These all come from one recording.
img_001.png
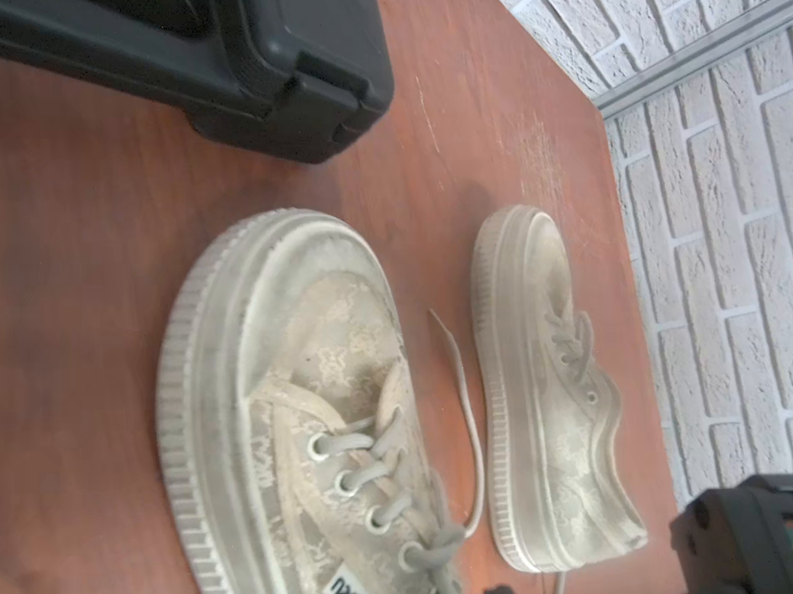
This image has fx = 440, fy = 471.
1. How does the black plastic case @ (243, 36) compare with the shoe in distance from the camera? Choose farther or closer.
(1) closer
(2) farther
(1)
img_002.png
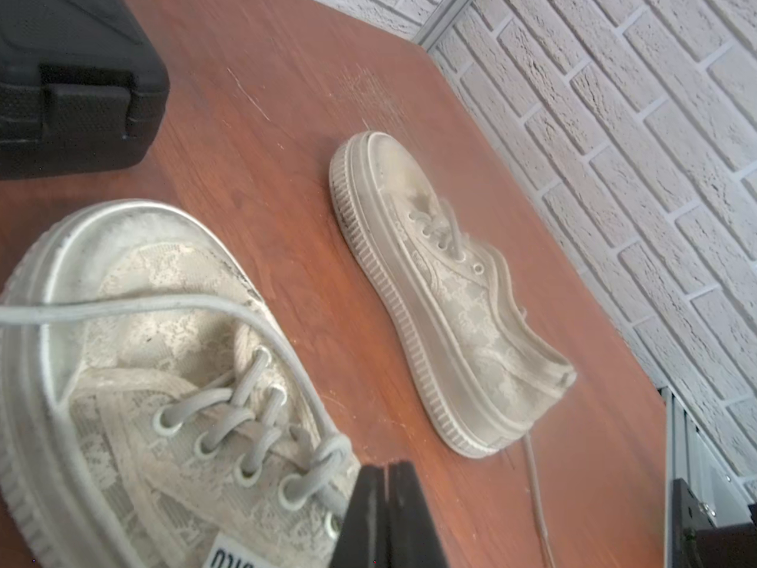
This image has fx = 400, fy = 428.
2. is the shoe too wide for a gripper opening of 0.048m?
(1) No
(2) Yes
(2)
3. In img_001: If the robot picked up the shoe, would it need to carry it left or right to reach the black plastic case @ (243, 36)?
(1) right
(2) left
(2)
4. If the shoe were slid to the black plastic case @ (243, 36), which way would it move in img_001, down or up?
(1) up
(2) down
(1)
